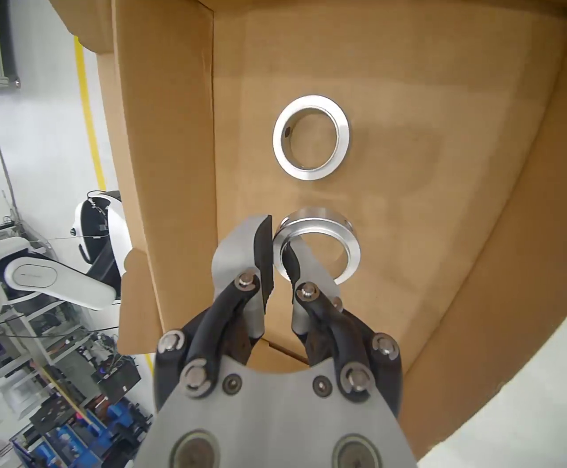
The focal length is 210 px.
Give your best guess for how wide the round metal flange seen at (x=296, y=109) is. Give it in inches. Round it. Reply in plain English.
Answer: A grasp on the round metal flange seen at (x=296, y=109) requires a jaw opening of about 2 inches.
